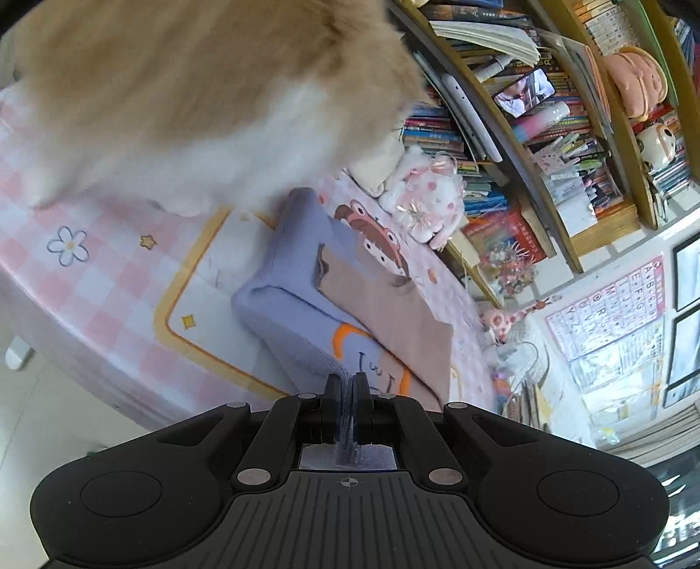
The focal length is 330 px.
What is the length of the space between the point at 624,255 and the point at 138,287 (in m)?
1.067

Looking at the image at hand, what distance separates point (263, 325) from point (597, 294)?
59.22 inches

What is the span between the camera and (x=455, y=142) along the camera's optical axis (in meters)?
0.678

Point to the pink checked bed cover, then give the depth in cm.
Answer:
(110, 280), 21.0 cm

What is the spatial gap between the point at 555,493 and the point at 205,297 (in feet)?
0.954

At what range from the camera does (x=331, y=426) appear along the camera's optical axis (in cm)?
9.8

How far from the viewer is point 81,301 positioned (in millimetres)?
185

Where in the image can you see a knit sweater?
(306, 302)

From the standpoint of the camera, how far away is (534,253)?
853mm

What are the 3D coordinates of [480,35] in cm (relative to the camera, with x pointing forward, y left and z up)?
(41.5, -23.7, 49.1)

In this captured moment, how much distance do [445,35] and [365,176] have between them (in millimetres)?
332

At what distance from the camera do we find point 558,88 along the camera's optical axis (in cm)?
49.4

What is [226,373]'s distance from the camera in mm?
261

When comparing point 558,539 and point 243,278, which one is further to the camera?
point 243,278

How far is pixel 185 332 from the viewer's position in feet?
0.814

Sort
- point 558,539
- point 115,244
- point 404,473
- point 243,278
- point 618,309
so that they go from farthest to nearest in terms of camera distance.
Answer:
point 618,309
point 243,278
point 115,244
point 404,473
point 558,539

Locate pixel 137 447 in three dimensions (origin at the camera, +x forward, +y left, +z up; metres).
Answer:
(0.061, 0.052, -0.035)

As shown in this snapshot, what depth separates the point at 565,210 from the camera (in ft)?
2.132

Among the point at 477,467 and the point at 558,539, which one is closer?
the point at 558,539
